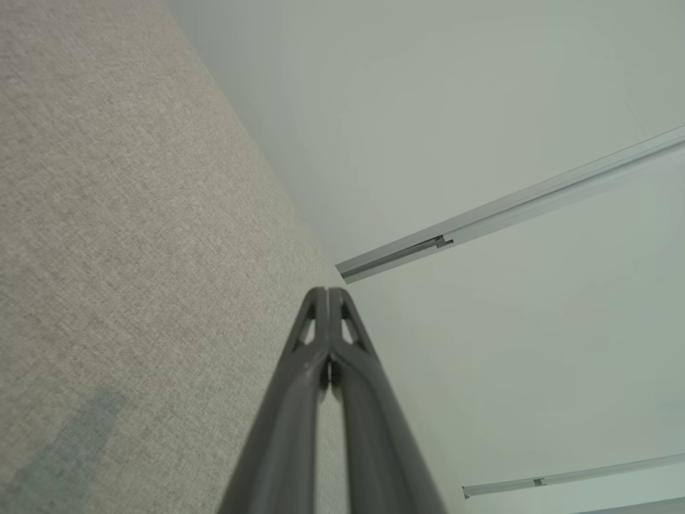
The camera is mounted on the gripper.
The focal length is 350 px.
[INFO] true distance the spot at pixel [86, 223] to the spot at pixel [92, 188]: 0.019 metres
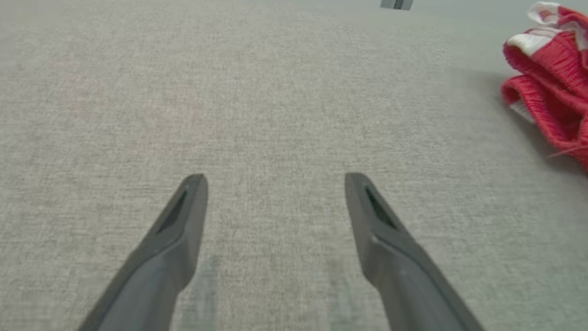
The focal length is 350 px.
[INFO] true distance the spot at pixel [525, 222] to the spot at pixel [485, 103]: 0.095 metres
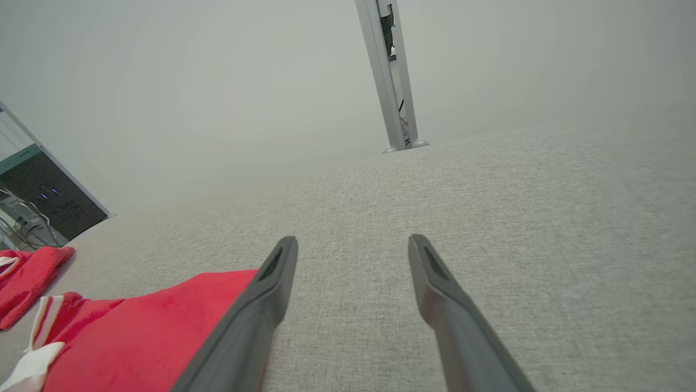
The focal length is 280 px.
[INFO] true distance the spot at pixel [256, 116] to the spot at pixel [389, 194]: 0.494 metres
